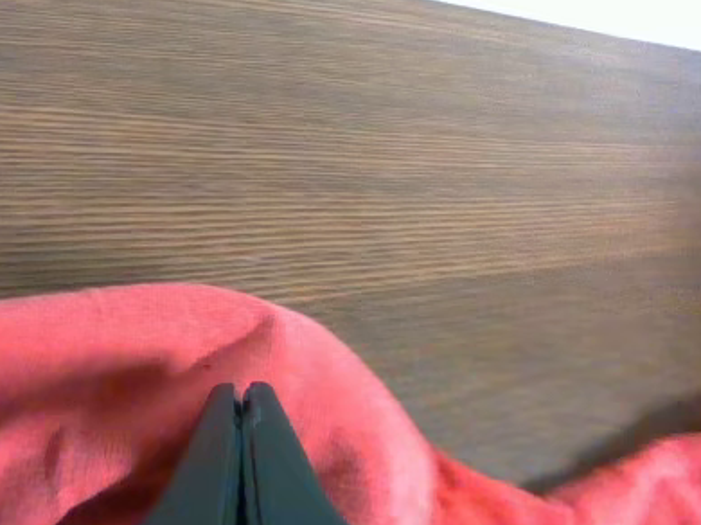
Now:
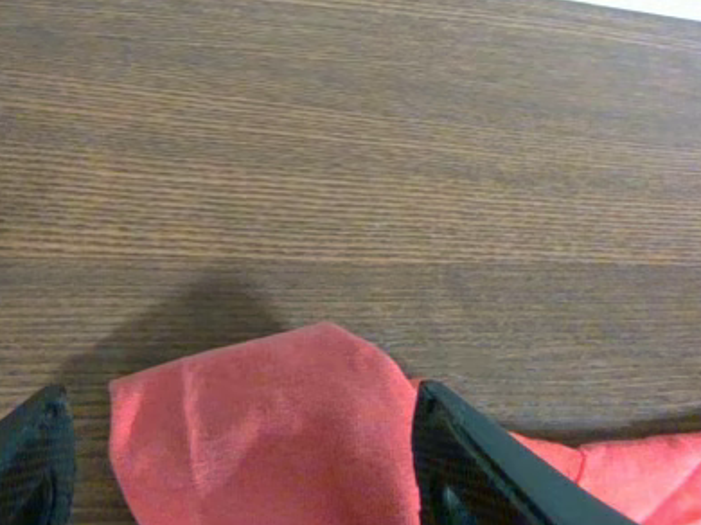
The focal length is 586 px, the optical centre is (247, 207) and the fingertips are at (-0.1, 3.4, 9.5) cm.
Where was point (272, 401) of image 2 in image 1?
out of view
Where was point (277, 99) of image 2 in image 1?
[106, 109]
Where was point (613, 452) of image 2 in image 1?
[574, 496]
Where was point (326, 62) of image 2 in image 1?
[164, 61]
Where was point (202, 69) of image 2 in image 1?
out of view
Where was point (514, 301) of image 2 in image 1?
[425, 332]
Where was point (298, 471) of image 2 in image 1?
out of view
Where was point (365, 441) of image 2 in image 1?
out of view
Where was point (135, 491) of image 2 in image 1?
out of view
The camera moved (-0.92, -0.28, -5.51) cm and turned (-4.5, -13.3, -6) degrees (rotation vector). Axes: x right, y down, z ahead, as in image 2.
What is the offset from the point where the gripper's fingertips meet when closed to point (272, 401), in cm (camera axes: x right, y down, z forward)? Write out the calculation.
Match in image 1: out of view, so can't triangulate
Estimated depth ≈ 15.5 cm
Right of the camera = (x - centre x) * depth / focal length = (272 - 247) * 15.5 / 586 = 0.7 cm
Down from the camera = (y - centre y) * depth / focal length = (401 - 207) * 15.5 / 586 = 5.1 cm
From the fingertips = (right, down, depth) - fingertips = (0.7, 5.1, 15.5) - (-0.1, 3.4, 9.5) = (0.8, 1.7, 6.0) cm
Is that point where the fingertips would close? no
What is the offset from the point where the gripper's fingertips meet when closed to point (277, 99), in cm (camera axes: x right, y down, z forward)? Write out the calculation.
Match in image 1: (106, 109)
Lens distortion: small
Without the rotation = (106, 109) rotated by (4.5, 13.3, 6) degrees = (257, 57)
Disparity in y = 57 - 99 = -42 px
Pixels from centre = 57 - 207 = -150 px
Depth = (focal length * move down - pixels from centre * move ahead) / disparity = (586 * (-0.28) - (-150) * (-5.51)) / (-42) = (-164.08 - 826.5) / (-42) = -990.58 / (-42) = 23.6 cm
Right of the camera = (x - centre x) * depth / focal length = (277 - 247) * 23.6 / 586 = 1.2 cm
Down from the camera = (y - centre y) * depth / focal length = (99 - 207) * 23.6 / 586 = -4.3 cm
From the fingertips = (right, down, depth) - fingertips = (1.2, -4.3, 23.6) - (-0.1, 3.4, 9.5) = (1.3, -7.7, 14.1) cm
Is that point where the fingertips would close? no
